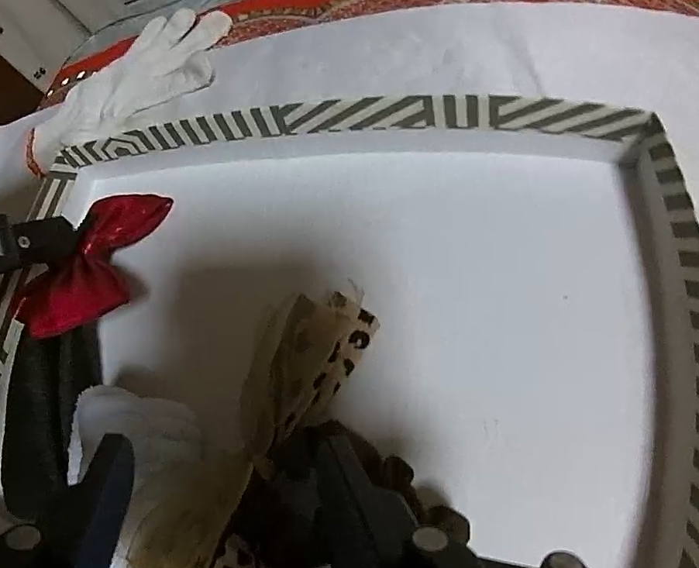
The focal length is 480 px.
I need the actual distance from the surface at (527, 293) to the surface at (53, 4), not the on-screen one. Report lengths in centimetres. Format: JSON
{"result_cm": 83.5}
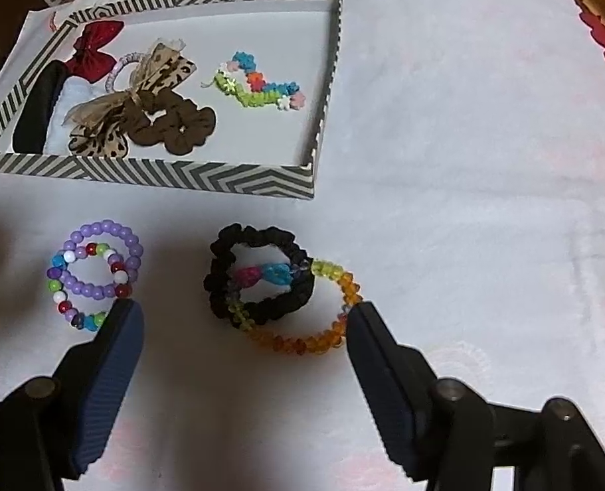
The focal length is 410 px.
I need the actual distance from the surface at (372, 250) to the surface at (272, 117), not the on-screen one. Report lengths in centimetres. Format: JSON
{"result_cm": 13.0}
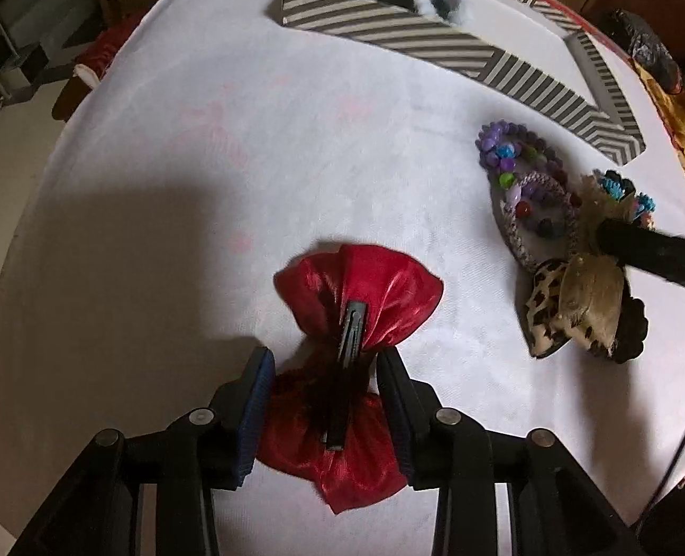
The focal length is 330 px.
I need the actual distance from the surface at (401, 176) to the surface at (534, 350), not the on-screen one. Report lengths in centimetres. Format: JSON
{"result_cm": 11.4}
